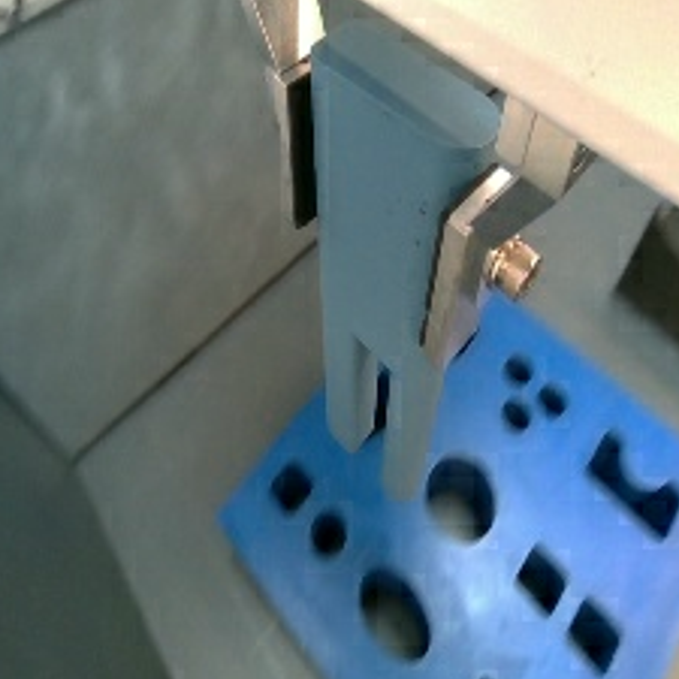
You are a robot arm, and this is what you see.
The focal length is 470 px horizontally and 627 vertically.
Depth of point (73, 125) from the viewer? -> 34.8 cm
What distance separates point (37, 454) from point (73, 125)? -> 18.0 cm
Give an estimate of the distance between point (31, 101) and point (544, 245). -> 42.3 cm
